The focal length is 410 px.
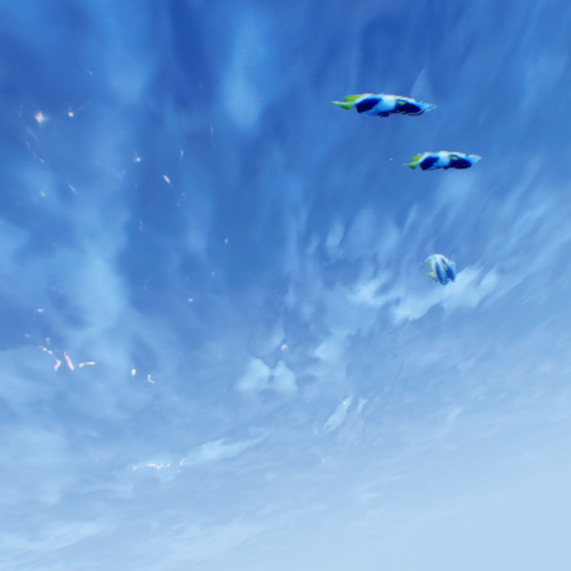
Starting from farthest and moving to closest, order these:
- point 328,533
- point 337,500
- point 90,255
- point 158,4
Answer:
point 328,533 → point 337,500 → point 90,255 → point 158,4

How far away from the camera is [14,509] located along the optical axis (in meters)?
20.3

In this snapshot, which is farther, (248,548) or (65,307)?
(248,548)

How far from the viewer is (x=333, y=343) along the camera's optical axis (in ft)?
52.9

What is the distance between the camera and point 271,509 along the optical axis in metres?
32.0

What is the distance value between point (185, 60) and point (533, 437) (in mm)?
41941

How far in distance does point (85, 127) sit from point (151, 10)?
2.54 m

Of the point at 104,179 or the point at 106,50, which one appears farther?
the point at 104,179

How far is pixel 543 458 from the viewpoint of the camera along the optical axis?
148ft

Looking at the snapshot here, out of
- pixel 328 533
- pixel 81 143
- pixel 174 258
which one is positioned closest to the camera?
pixel 81 143

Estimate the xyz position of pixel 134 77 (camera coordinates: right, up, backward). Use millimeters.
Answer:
(-2782, 3858, -7649)

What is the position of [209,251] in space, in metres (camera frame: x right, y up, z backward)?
(-2.05, 0.93, -11.14)

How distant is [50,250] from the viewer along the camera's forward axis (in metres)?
9.98

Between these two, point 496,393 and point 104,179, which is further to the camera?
point 496,393

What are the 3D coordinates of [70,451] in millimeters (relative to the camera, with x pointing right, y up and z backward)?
(-8963, -6939, -17428)

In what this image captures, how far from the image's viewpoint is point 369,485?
3406 centimetres

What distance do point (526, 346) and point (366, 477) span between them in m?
17.7

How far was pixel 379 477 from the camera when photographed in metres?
33.1

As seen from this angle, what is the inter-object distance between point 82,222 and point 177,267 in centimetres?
261

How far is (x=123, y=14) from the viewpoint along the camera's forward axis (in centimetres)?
691

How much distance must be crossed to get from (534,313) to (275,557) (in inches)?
1747

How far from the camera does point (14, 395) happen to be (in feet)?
45.3

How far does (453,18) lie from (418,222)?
5.43 meters
